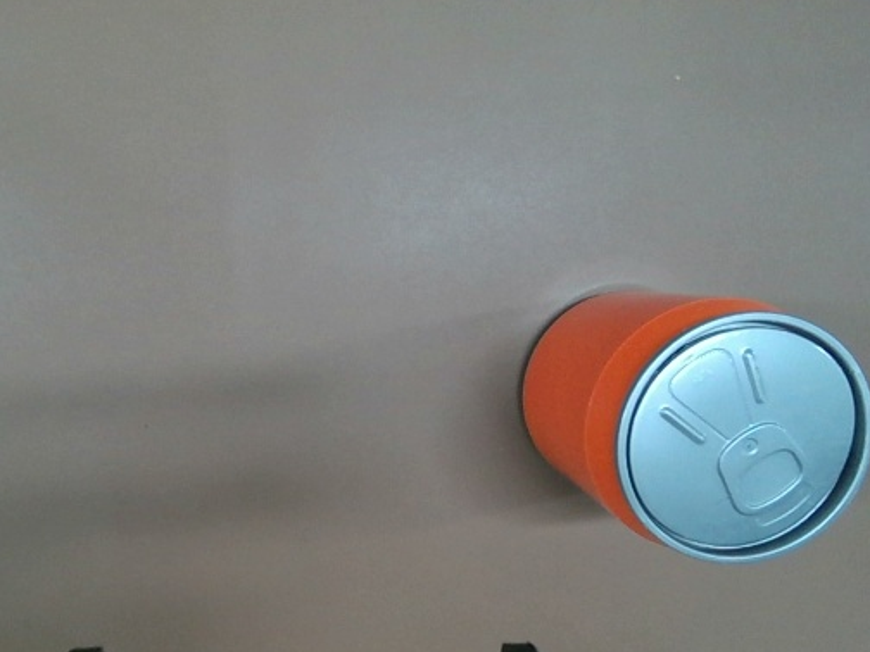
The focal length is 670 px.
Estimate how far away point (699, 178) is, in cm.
58.3
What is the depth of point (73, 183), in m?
0.58
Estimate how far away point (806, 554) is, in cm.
65.7
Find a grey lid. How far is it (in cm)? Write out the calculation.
Pixel: (746, 435)
Edges: (652, 530), (838, 344)
Apparent size = sqrt((838 - 652)^2 + (530 - 344)^2) = 263 px
Actual size ≈ 16.4 cm
Depth = focal length * actual size / apparent size = 670 * 16.4 / 263 = 41.8 cm
